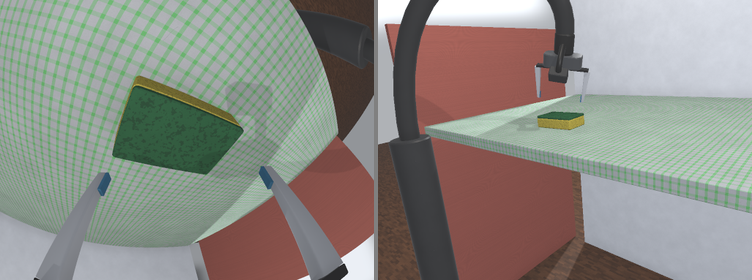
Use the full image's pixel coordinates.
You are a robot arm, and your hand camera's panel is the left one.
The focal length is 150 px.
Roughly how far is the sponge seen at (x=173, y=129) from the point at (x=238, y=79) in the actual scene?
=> approx. 8.2 cm
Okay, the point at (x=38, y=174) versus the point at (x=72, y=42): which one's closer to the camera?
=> the point at (x=72, y=42)
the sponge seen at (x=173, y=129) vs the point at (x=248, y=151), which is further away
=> the point at (x=248, y=151)
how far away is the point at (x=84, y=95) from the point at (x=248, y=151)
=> approx. 22.1 cm
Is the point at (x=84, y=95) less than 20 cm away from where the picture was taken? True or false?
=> true
